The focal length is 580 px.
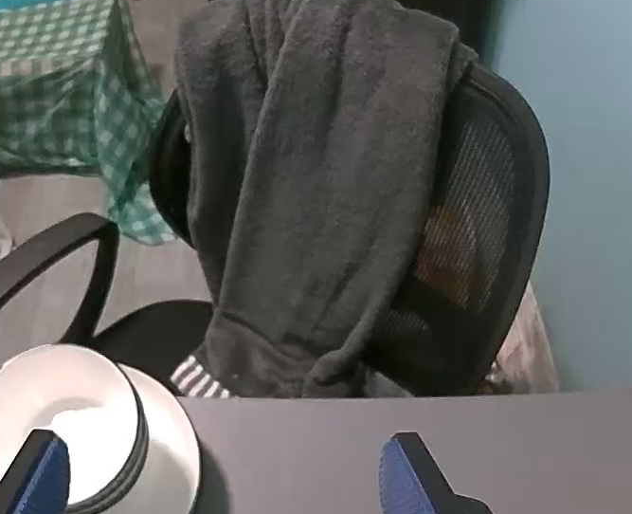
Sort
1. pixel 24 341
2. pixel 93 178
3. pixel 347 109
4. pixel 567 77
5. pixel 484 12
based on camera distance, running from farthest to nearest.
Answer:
pixel 93 178
pixel 24 341
pixel 484 12
pixel 567 77
pixel 347 109

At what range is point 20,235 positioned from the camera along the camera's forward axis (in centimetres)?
136.6

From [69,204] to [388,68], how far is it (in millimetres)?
1201

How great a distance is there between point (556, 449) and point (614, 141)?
1.233 ft

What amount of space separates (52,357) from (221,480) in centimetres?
15.8

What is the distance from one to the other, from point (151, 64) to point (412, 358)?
159.2cm

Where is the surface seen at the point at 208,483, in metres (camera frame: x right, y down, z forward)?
(-0.077, 0.167, 0.407)

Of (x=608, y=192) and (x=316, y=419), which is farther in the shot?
(x=608, y=192)

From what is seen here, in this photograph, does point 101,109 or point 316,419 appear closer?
point 316,419

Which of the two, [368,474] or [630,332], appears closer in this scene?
[368,474]

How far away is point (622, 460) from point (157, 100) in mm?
1564

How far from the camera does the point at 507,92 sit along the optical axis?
0.447 meters

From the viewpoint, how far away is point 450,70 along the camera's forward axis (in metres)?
0.460

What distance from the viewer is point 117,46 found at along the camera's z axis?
1419mm

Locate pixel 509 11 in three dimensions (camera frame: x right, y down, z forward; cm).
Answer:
(32.5, -40.1, 87.0)

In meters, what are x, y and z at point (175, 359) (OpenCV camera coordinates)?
(-0.173, 0.127, 0.708)

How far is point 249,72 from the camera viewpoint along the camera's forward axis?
1.744ft

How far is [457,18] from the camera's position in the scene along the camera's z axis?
92.9cm

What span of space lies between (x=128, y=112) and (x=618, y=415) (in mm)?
1300

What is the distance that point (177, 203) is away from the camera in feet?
2.155

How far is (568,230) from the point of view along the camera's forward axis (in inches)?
29.22

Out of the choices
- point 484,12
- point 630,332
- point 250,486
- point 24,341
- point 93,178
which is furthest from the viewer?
point 93,178

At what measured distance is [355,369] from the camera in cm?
66.0
